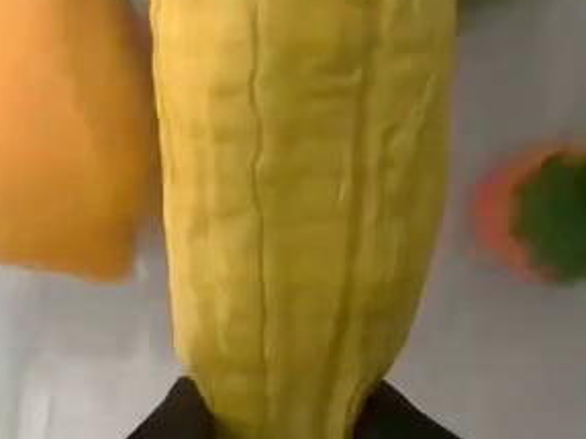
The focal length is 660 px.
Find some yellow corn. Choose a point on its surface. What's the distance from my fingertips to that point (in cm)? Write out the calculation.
Where the fingertips would meet: pixel (282, 412), depth ≈ 11.0 cm
Yellow corn: pixel (303, 7), depth ≈ 7.1 cm
Forward = object depth − fingertip depth = 7.1 − 11.0 = -3.9 cm
Right of the fingertips ≈ -0.1 cm
Down from the fingertips ≈ -5.0 cm
Distance = √(forward² + right² + down²) = √((-3.9)² + (-0.1)² + (-5.0)²) = 6.3 cm
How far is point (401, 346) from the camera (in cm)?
9.1
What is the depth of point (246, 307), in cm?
8.5
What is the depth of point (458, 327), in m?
0.16
